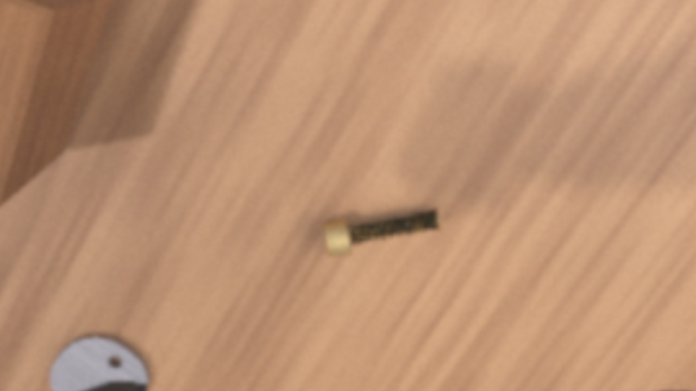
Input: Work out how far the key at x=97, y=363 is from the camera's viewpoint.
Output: around 19.4 centimetres
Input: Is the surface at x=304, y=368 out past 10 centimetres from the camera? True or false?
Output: true
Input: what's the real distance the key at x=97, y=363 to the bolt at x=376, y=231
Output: around 8.4 centimetres
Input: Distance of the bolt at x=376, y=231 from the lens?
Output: around 18.0 centimetres
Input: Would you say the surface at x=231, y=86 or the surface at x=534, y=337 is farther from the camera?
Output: the surface at x=534, y=337
